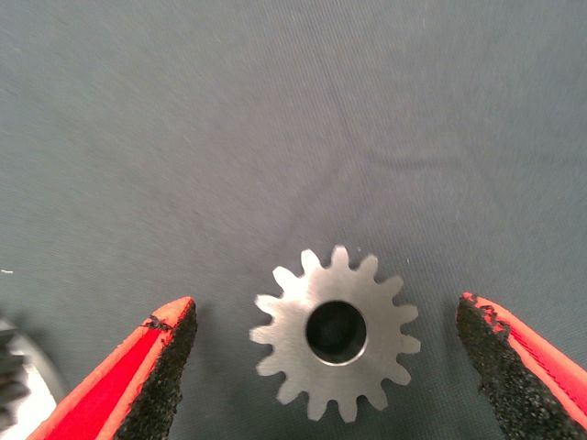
Operator: How far back from the lens is the smaller gear? Use inches. Digits only.
Robot: 4.2
